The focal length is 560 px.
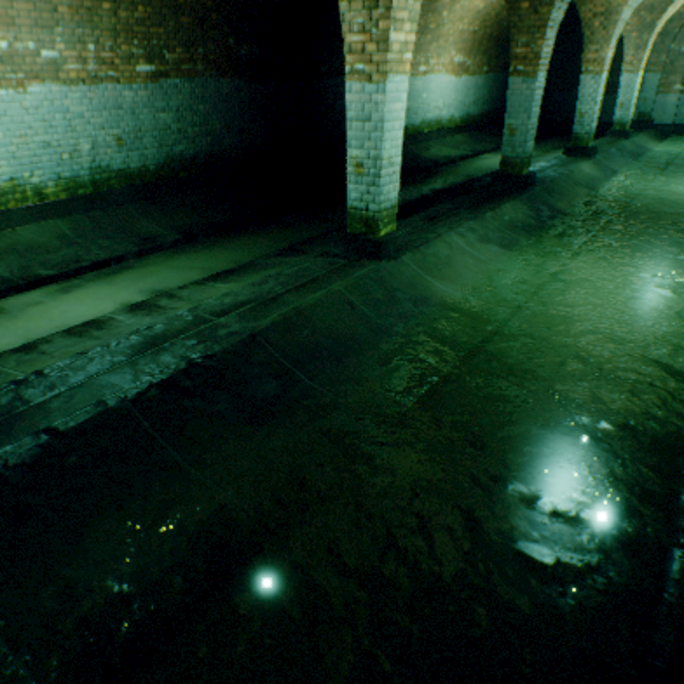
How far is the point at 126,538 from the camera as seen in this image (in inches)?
112

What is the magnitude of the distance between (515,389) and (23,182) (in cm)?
704

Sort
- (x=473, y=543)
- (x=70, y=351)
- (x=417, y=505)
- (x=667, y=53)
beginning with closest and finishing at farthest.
(x=473, y=543), (x=417, y=505), (x=70, y=351), (x=667, y=53)

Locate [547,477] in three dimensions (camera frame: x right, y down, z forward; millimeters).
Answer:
(1282, 852, 3716)

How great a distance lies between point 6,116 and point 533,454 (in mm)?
7585

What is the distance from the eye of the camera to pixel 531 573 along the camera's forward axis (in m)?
3.02

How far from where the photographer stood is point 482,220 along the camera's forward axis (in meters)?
8.07

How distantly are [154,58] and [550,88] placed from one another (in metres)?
19.0

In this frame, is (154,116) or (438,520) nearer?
(438,520)

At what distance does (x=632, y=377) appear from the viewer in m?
4.93

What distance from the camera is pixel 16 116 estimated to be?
7.13m

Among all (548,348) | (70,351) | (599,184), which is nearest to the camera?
(70,351)

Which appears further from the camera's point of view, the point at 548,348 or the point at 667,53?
the point at 667,53

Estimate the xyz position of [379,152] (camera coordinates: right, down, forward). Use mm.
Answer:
(370, -1977, 5789)

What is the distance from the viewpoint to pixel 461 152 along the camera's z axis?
1730 centimetres

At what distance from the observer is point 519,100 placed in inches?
375

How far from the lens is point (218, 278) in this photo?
6.60 m

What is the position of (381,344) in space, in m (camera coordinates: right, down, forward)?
(0.32, 0.02, 4.96)

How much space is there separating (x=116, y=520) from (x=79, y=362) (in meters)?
1.45

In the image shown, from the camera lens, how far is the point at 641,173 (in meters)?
13.7

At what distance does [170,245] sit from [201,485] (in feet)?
18.8

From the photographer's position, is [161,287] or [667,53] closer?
[161,287]

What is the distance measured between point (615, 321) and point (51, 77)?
25.7 feet
